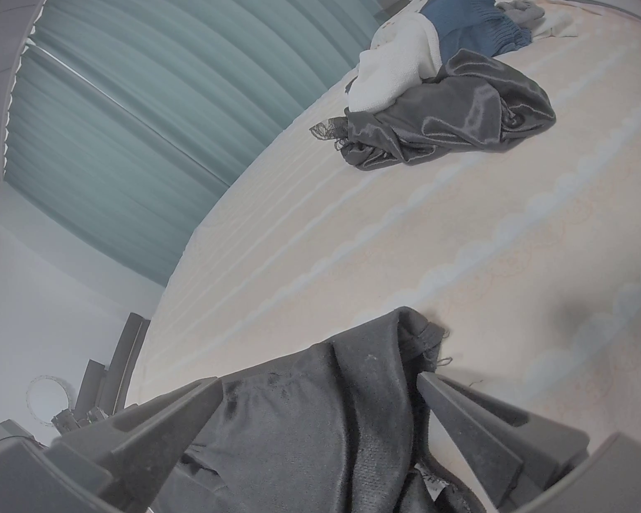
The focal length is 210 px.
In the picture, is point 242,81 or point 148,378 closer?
point 148,378

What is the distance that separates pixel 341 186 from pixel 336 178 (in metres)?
0.029

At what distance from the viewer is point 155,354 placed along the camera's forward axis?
55.4cm

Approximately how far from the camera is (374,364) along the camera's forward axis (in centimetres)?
10.9

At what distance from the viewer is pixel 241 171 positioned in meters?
1.510

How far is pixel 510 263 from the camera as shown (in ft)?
0.324

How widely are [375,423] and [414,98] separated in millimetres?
278

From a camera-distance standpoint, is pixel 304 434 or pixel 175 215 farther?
pixel 175 215

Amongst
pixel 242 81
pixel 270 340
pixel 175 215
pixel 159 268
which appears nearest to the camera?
pixel 270 340

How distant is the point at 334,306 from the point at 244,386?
124 millimetres

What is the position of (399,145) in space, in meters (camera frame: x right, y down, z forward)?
(0.081, -0.115, 0.203)

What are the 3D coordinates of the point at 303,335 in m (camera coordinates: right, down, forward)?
(-0.014, 0.068, 0.177)

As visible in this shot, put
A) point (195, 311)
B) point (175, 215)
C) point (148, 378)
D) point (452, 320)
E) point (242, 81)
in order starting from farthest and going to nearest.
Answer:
point (175, 215)
point (242, 81)
point (148, 378)
point (195, 311)
point (452, 320)

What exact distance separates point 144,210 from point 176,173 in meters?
0.539

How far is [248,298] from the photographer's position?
284 mm

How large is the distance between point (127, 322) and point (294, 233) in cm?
249.2

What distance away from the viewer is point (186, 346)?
1.240 ft

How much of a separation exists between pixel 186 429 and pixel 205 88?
66.55 inches

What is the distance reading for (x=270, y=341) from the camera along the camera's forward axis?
0.202 metres

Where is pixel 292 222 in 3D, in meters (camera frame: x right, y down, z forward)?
(-0.042, -0.052, 0.318)

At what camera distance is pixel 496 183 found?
0.128 m

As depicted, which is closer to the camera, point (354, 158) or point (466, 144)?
point (466, 144)

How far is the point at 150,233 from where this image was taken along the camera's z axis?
68.50 inches
